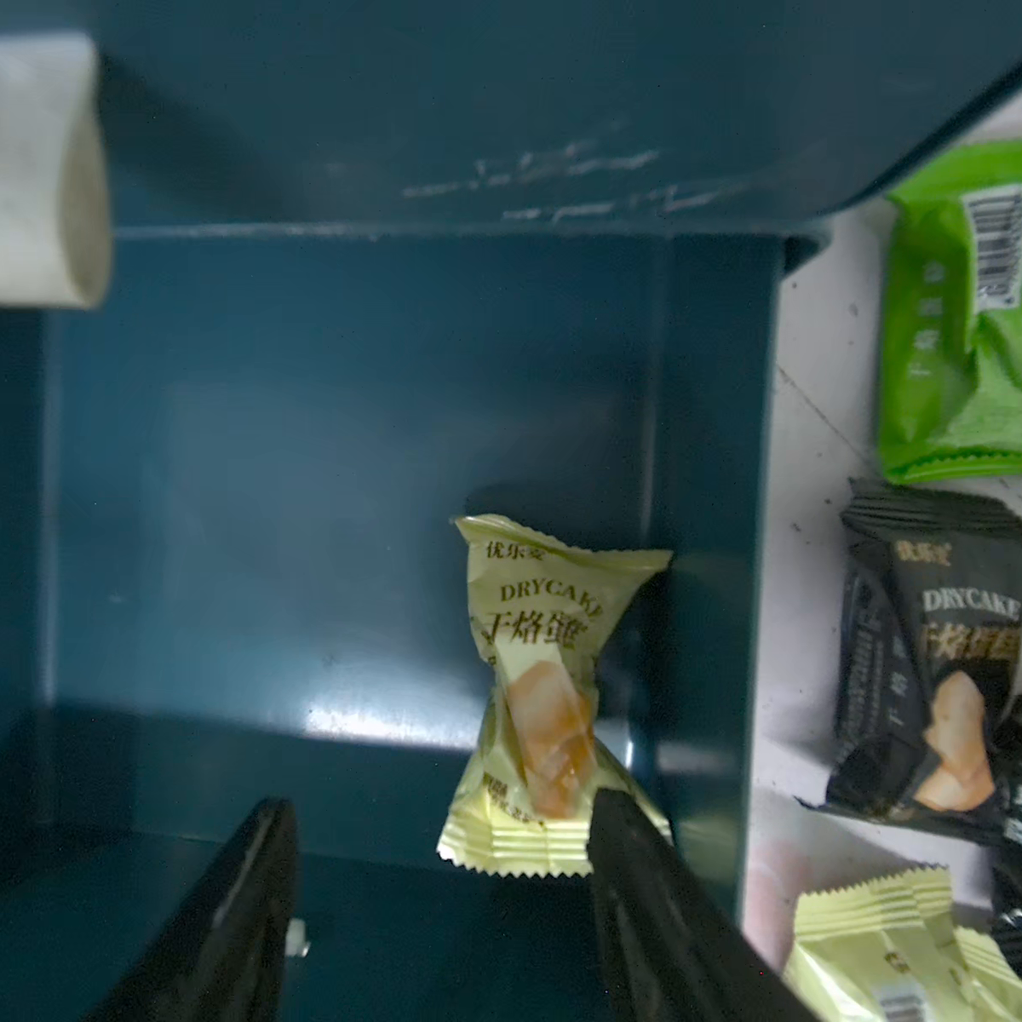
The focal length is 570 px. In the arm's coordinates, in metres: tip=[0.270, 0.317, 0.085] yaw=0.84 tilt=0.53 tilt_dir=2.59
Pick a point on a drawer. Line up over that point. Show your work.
Drawer: pixel (203, 531)
Going straight down, the gripper lands at: (464, 708)
Gap right in the image: about -0.077 m
Gap up in the image: about 0.047 m
Image right, in the arm's axes = (cos(yaw), sin(yaw)) = (cos(0.84), sin(0.84)) = (0.667, 0.745)
Image up, in the arm's axes = (-sin(yaw), cos(yaw)) = (-0.745, 0.667)
Move = gap right * image right + gap up * image up = -0.077 * (0.667, 0.745) + 0.047 * (-0.745, 0.667) = (-0.086, -0.026) m
Target = tip + move = (0.270, 0.317) + (-0.086, -0.026) = (0.184, 0.291) m
Length of the move = sqrt((-0.086)^2 + (-0.026)^2) = 0.090 m
Already lined up (within 0.02 m)? 0.090 >= 0.02, so no
